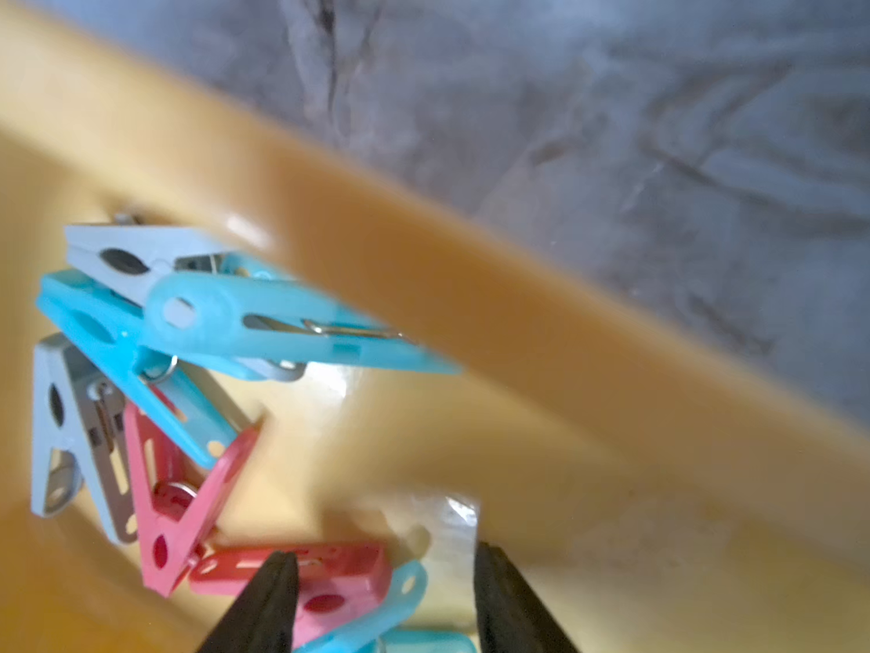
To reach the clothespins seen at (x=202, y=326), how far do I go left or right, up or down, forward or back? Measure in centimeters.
left by 3.4, up by 6.0 and forward by 0.1
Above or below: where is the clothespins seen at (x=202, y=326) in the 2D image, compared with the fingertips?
above
